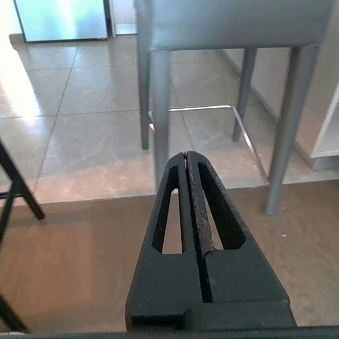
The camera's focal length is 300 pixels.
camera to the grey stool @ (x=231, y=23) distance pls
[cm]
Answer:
I'd say 60.8 centimeters.
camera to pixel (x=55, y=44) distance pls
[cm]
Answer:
I'd say 226.0 centimeters.
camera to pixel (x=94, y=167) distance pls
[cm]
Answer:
I'd say 117.1 centimeters.
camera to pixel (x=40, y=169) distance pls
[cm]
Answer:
I'd say 115.5 centimeters.
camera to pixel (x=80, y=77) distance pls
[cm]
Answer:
I'd say 181.0 centimeters.
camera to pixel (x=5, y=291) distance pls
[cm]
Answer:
I'd say 78.1 centimeters.
